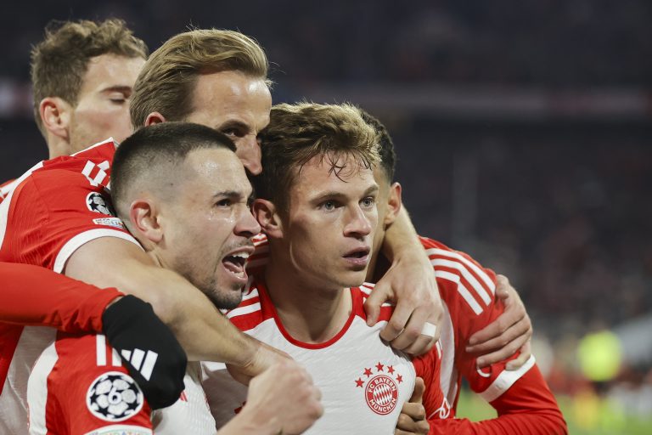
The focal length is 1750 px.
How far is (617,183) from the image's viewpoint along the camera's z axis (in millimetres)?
44156

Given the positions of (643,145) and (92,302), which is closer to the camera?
(92,302)

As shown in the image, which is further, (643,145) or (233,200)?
(643,145)

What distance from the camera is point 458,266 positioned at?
733 cm

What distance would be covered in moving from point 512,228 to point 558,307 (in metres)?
3.21

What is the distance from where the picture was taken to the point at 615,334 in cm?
3519

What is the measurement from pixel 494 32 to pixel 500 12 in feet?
3.14

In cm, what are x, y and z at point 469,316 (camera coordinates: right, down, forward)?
(58, 40, 705)

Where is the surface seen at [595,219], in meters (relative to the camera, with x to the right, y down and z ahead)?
(6.64, 0.05, 43.06)

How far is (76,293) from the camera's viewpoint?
4.55 m

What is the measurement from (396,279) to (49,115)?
9.22ft

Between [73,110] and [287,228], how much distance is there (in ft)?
9.09

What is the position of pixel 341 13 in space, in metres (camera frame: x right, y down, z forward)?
(0.41, -5.32, 45.56)

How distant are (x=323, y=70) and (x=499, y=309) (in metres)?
36.6

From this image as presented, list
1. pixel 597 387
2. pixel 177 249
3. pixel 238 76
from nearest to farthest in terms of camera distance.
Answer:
pixel 177 249
pixel 238 76
pixel 597 387

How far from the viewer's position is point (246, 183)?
545 cm

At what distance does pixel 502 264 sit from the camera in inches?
1495

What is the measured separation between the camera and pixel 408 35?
153ft

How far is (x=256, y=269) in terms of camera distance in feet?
21.6

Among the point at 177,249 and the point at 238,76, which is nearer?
the point at 177,249

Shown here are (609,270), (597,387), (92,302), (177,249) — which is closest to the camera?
(92,302)

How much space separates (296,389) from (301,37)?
40.3 metres

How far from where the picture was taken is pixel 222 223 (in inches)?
207
